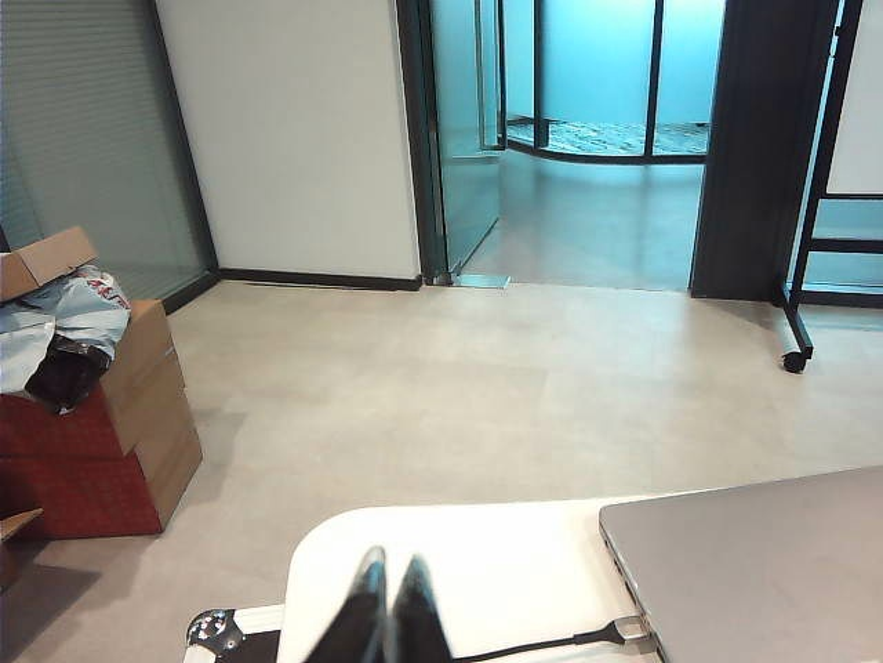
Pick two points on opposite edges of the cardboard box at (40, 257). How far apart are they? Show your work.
True size ~ 8.0 cm
Endpoints: (35, 241), (49, 280)
Size in pixels = sqrt((49 - 35)**2 + (280 - 241)**2) = 41 px
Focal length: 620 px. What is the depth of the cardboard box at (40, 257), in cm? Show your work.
Distance = focal length * true size / size in pixels = 620 * 8.0 / 41 = 121.0 cm
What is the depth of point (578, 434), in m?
1.656
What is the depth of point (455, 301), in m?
2.487
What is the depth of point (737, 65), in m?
1.992
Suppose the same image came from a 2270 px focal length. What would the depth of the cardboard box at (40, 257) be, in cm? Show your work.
Distance = focal length * true size / size in pixels = 2270 * 8.0 / 41 = 442.9 cm
